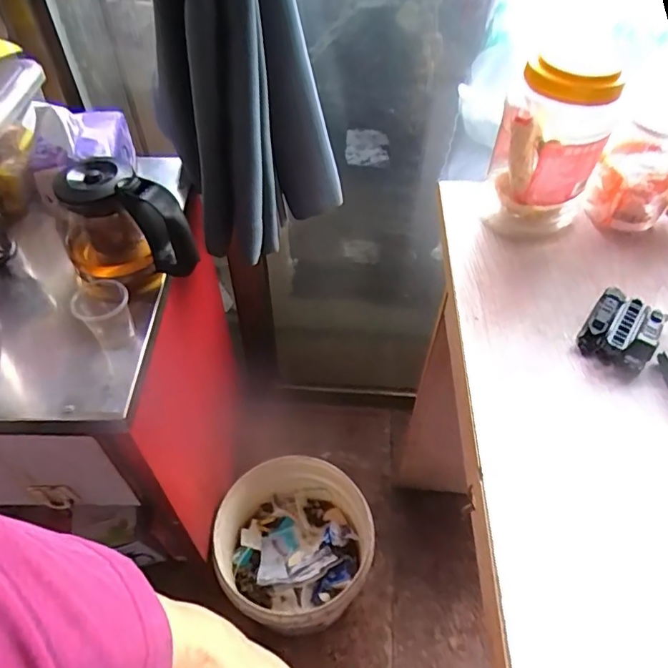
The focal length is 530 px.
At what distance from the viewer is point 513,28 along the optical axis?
96.2 cm

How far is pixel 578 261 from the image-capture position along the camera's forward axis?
53.6 cm

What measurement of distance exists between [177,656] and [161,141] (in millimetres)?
721

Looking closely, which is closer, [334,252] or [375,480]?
[375,480]

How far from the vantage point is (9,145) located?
68.0cm

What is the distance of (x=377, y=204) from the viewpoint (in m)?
1.233

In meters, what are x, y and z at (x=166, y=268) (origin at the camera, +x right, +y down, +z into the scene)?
(-0.184, -0.072, 0.580)

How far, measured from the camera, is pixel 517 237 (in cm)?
54.4

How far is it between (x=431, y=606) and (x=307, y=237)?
2.809ft

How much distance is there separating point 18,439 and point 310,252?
919 millimetres

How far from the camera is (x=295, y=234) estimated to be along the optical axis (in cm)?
129.6

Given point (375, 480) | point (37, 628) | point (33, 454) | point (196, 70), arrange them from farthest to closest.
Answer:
point (375, 480)
point (33, 454)
point (196, 70)
point (37, 628)

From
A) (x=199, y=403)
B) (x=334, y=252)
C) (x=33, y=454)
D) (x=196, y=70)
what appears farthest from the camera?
(x=334, y=252)

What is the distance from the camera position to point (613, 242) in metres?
0.554

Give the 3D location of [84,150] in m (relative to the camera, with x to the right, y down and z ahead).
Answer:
(-0.309, -0.227, 0.655)

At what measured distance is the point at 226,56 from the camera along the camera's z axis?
1.532ft

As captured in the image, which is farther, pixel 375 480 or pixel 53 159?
pixel 375 480

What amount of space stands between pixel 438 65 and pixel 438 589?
37.80 inches

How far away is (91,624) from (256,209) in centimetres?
47.3

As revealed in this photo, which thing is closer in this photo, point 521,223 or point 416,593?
point 521,223

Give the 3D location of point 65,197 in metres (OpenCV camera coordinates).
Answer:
(-0.264, -0.134, 0.521)

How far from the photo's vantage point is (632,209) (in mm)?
540

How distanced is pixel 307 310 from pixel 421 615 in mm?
786
